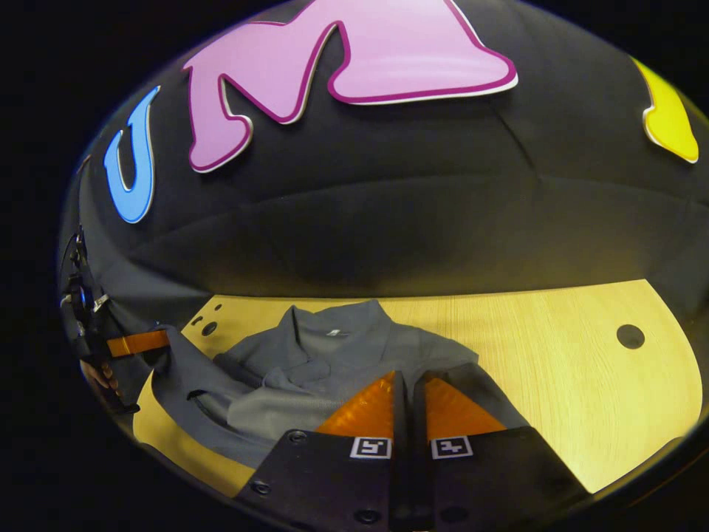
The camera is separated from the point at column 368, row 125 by 176mm.
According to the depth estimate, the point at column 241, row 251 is 364mm from the camera.
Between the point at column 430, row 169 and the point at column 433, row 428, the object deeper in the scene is the point at column 430, row 169.
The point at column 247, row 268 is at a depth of 409mm.
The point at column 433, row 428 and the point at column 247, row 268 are 415mm apart.
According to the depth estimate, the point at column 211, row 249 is 375mm from the camera.
